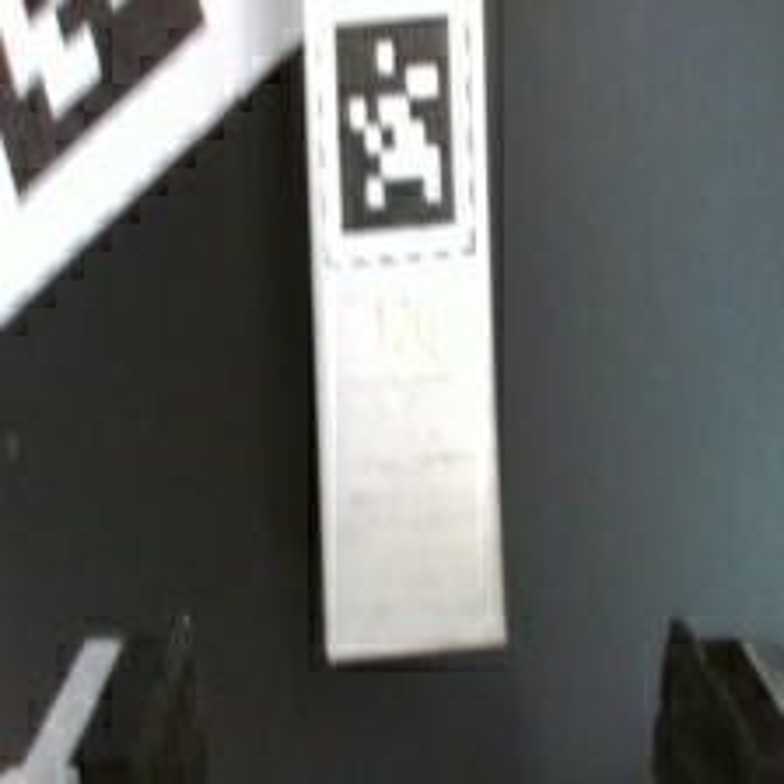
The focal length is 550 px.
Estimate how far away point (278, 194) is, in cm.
12.4
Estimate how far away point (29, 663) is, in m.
0.125
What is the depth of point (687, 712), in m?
0.076
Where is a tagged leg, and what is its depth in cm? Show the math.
Location: (414, 386)
Endpoints: (316, 332), (491, 327)
Span in the image = sqrt((491 - 316)^2 + (332 - 327)^2) = 175 px
True span ≈ 3.0 cm
Depth = focal length * true span / span in the image = 550 * 3.0 / 175 = 9.4 cm
